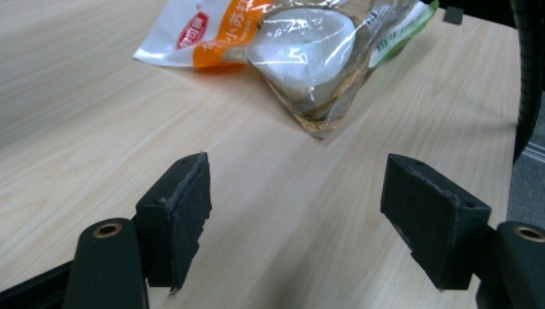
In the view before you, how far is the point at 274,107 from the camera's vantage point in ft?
0.750

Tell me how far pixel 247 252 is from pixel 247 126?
9.6 centimetres

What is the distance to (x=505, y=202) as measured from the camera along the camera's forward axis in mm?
180

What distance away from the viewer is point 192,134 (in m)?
0.206

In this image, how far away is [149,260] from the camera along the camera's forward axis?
6.9 cm

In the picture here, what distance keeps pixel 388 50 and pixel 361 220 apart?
0.162m

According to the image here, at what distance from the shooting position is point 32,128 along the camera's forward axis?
20.3 centimetres

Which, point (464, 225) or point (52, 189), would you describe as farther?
point (52, 189)

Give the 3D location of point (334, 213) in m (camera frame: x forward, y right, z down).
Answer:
(0.171, 0.038, 0.036)

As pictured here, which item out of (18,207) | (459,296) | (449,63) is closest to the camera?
(459,296)

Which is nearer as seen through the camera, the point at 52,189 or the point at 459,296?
the point at 459,296

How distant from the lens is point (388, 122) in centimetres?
22.3

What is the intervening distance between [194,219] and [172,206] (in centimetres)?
1.6

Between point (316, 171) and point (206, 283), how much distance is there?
0.316ft

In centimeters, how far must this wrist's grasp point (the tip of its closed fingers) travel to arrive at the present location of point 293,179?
7.2

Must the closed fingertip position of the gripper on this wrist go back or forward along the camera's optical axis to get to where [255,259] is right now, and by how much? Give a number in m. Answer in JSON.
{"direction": "forward", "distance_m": 0.037}

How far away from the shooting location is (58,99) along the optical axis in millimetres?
223

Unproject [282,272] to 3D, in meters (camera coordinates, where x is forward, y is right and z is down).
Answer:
(0.147, 0.005, 0.062)

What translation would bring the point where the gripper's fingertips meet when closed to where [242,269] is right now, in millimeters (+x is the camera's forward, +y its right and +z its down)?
(34, -26, 53)

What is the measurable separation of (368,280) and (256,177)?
0.291 ft

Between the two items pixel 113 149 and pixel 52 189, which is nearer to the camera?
pixel 52 189

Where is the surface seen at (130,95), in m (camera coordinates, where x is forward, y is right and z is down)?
(0.230, -0.118, -0.049)

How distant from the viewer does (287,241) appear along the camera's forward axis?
15.8 centimetres

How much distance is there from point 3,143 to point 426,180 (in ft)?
0.846

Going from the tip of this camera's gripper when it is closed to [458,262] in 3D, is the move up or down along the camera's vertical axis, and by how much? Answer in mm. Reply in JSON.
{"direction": "down", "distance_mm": 20}

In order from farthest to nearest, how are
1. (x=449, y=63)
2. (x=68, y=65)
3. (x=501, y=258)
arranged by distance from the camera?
(x=449, y=63)
(x=68, y=65)
(x=501, y=258)

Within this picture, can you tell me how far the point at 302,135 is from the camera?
210 millimetres
